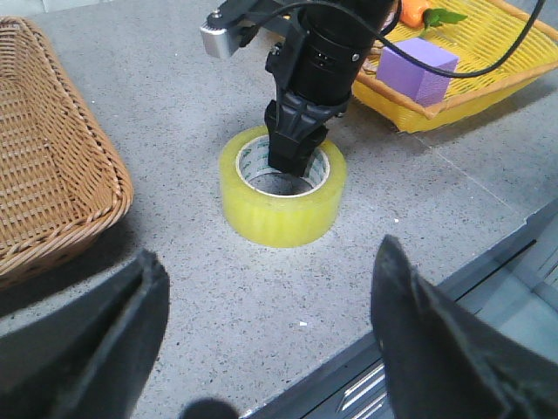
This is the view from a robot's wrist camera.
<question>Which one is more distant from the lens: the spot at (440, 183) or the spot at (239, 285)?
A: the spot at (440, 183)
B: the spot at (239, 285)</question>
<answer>A</answer>
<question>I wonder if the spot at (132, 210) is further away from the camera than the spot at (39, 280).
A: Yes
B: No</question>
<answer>A</answer>
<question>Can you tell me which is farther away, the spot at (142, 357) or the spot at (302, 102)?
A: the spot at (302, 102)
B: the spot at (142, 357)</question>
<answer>A</answer>
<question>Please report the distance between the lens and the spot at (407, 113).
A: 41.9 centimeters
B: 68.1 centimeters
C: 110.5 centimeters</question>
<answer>A</answer>
